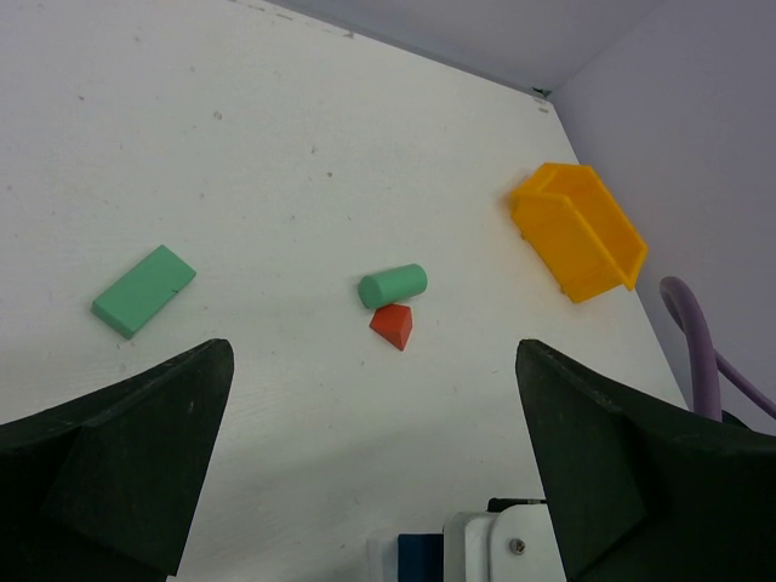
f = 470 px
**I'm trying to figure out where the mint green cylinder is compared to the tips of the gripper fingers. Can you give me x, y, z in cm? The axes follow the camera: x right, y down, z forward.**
(0.5, -3.2, 25.7)

